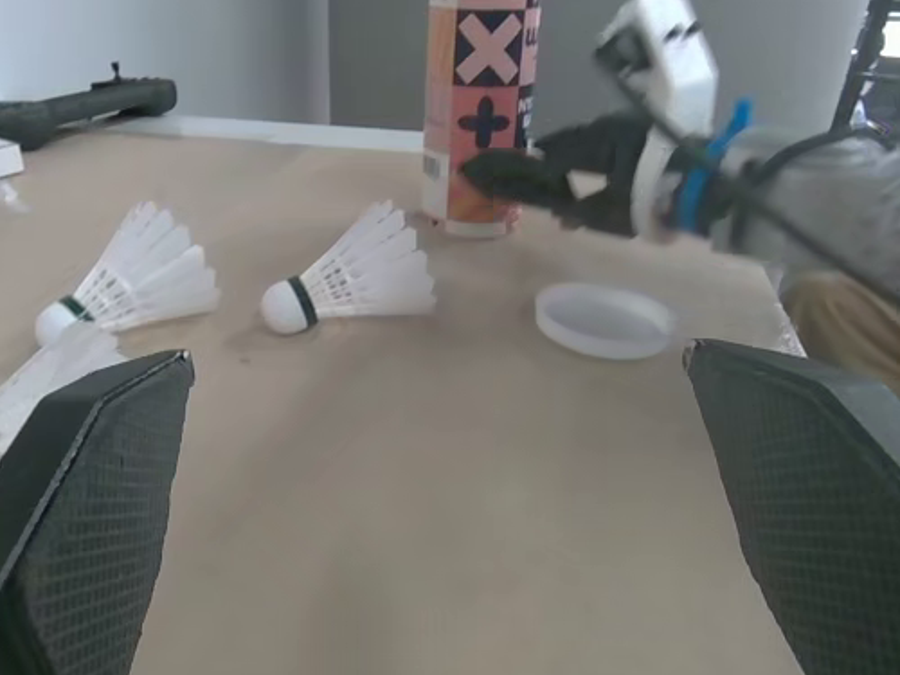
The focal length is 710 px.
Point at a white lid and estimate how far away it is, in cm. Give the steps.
Pixel: (612, 323)
Edges: (536, 311), (671, 333)
Size in the image = √((671 − 536)² + (333 − 311)²) = 137 px
Physical size ≈ 6.9 cm
Distance from the camera = focal length × physical size / size in the image = 710 × 6.9 / 137 = 35.8 cm
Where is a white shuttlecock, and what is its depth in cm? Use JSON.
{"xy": [371, 276], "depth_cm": 34.5}
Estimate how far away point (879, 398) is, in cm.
7.0
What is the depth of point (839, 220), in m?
0.30
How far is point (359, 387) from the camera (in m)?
0.31
